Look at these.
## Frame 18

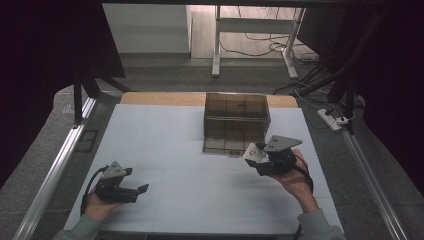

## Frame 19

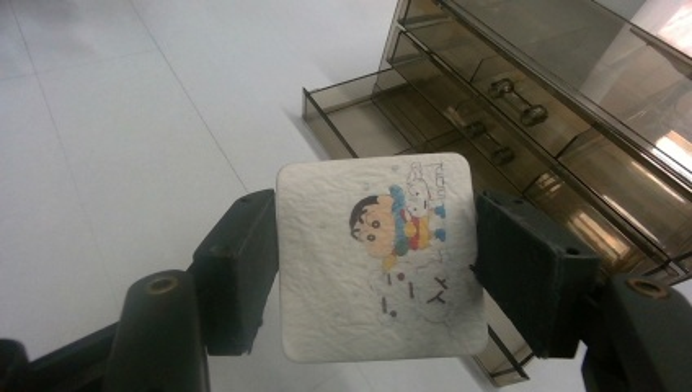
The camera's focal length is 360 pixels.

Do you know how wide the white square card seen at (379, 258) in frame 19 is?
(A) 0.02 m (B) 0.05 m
(B) 0.05 m

